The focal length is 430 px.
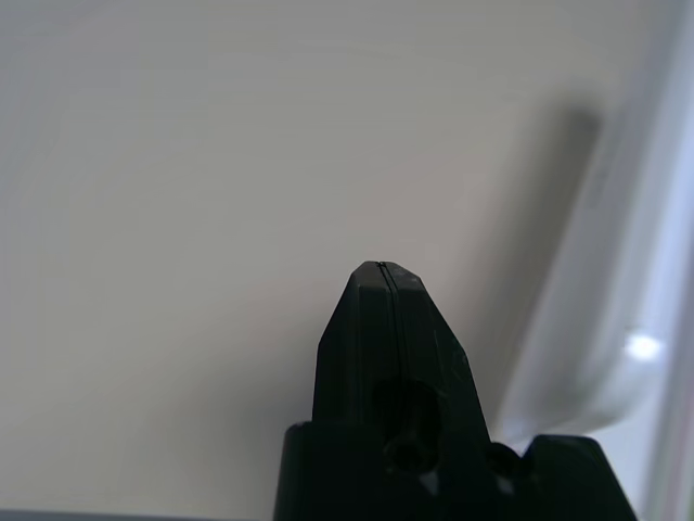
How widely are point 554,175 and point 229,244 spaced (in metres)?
0.167

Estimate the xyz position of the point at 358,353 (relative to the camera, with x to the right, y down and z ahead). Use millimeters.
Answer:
(2, 17, 79)

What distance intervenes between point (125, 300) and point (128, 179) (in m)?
0.083

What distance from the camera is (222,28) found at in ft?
1.069

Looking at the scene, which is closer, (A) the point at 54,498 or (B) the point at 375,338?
(B) the point at 375,338

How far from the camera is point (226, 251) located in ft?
0.708

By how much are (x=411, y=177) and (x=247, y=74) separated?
0.148 metres

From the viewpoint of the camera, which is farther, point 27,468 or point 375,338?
point 27,468

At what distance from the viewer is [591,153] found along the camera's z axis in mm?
219

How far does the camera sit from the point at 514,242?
7.71 inches

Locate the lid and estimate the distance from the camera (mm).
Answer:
[640,272], 178 mm

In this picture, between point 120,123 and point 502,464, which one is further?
point 120,123

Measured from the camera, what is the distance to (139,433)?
17.4cm

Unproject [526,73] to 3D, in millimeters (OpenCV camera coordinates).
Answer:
(109, -115, 260)

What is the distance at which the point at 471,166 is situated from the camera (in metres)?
0.223

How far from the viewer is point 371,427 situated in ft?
0.208

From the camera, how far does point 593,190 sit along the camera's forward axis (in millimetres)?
207

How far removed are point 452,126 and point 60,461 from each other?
0.805 feet
